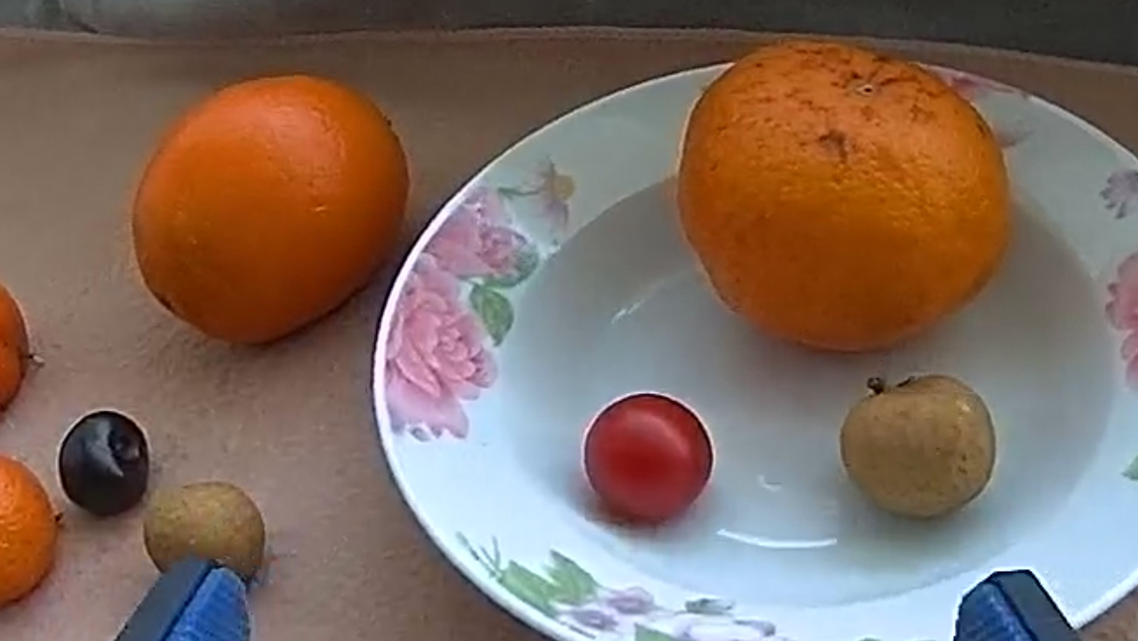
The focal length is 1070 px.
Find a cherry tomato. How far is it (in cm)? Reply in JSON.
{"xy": [649, 455], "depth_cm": 20.2}
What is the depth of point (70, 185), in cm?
35.6
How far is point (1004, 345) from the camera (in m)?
0.22
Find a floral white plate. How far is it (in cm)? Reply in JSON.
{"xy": [552, 298], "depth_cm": 25.1}
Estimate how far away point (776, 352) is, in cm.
23.9
